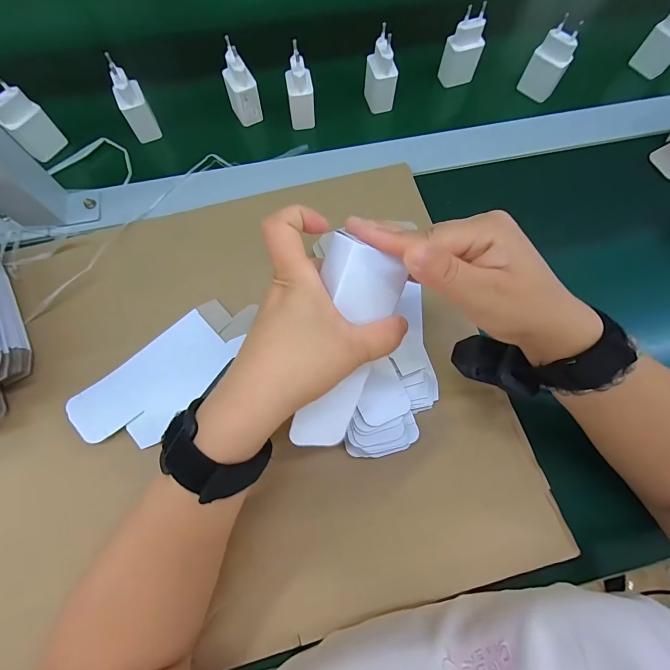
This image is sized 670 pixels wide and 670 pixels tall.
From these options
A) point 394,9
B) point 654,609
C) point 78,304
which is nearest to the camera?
point 654,609

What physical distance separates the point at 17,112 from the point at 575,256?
28.91 inches

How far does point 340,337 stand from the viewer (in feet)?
0.62

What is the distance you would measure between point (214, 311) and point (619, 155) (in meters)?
0.52

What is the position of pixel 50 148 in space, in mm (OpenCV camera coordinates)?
(-322, -211, 405)

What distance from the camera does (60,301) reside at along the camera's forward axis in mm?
330

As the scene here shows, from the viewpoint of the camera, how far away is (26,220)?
1.168 feet

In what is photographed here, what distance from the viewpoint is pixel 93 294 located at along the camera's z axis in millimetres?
350

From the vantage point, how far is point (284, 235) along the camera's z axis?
7.65 inches

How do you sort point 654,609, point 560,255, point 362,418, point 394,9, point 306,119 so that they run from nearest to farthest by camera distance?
point 654,609 < point 362,418 < point 306,119 < point 560,255 < point 394,9

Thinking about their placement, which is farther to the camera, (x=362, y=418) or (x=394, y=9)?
(x=394, y=9)

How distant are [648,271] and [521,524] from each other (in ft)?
1.28

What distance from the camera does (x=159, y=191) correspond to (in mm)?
382

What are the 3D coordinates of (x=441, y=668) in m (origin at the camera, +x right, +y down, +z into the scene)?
(0.054, 0.168, 0.180)

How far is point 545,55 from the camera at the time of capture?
413 mm

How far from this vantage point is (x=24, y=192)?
327 mm

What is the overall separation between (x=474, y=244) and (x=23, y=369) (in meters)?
0.37

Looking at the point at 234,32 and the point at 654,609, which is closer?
the point at 654,609

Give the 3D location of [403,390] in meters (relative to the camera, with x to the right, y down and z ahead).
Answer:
(0.055, 0.045, 0.291)

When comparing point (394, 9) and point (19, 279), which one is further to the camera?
point (394, 9)

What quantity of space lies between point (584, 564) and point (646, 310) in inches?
14.45

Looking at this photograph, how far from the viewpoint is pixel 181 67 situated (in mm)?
677

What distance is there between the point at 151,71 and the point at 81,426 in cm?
68.4
